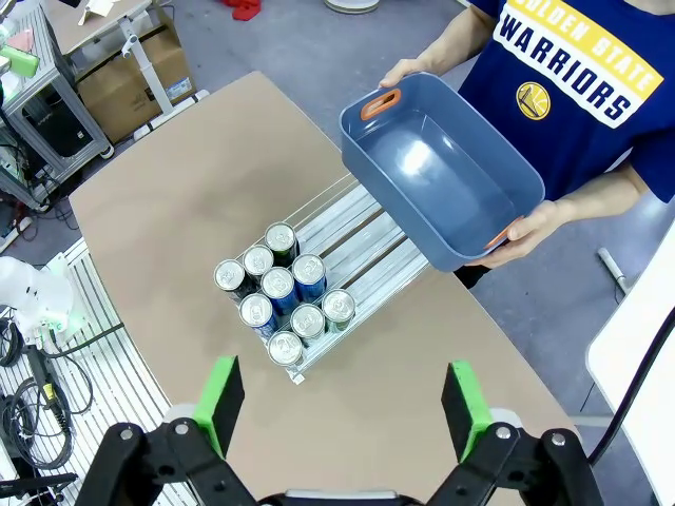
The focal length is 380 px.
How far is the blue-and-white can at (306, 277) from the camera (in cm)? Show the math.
Real size ≈ 4.7 cm
Opposite edges: (295, 279), (325, 276)
Size in pixels = sqrt((325 - 295)^2 + (279 - 276)^2) = 30 px
Depth = focal length * real size / size in pixels = 380 * 4.7 / 30 = 59.5 cm
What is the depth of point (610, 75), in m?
0.380
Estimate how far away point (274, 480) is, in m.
0.609
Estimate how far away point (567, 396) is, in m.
1.532
